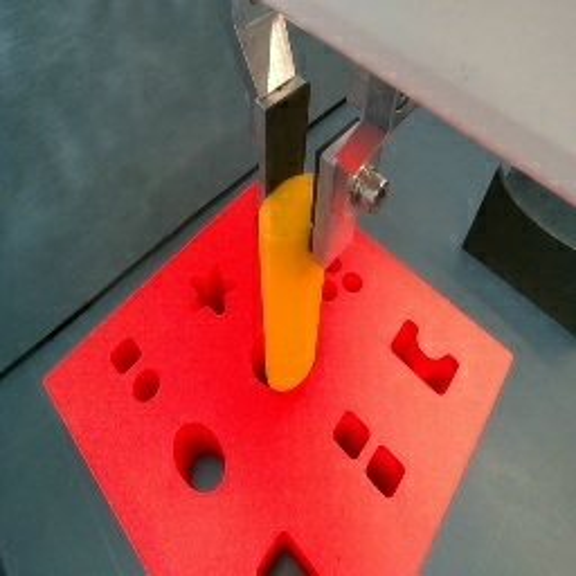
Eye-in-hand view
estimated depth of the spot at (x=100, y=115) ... 318 mm
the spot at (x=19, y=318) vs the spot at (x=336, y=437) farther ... The spot at (x=19, y=318)
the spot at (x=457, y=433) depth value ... 218 mm
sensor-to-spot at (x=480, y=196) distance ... 385 mm
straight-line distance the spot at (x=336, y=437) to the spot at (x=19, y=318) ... 269 mm
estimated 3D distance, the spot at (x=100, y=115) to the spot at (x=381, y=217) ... 283 mm
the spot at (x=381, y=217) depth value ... 373 mm
